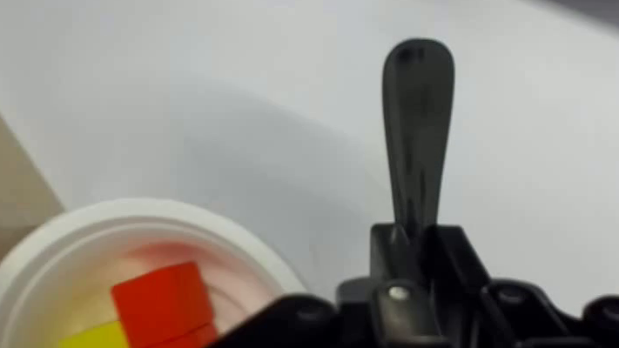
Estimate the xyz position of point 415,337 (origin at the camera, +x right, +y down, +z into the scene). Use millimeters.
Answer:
(18, 28, 106)

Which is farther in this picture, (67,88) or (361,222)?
(67,88)

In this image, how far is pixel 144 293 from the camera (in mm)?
272

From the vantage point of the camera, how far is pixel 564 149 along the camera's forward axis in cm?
28.7

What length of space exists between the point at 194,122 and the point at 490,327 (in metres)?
0.214

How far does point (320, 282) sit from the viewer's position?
29.5cm

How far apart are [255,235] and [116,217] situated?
2.62 inches

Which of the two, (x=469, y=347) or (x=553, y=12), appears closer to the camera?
(x=469, y=347)

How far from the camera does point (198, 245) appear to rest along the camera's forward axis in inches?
11.33

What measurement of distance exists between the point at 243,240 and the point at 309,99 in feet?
0.247

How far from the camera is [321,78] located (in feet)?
0.987

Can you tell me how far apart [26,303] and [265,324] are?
176mm

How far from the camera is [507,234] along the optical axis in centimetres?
28.7

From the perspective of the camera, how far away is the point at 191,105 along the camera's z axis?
1.009ft

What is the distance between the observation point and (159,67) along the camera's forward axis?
0.310 m

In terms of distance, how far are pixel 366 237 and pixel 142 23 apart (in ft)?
0.492

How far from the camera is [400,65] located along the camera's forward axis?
0.166 m

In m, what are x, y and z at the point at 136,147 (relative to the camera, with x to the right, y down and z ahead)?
(-0.084, -0.013, 0.309)

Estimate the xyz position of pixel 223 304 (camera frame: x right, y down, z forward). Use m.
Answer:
(-0.041, 0.062, 0.299)

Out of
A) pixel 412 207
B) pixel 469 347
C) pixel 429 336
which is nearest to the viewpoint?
pixel 429 336

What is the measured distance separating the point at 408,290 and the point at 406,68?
64 mm

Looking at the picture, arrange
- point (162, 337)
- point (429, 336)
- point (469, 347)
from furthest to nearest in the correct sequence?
point (162, 337), point (469, 347), point (429, 336)

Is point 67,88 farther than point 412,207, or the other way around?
point 67,88
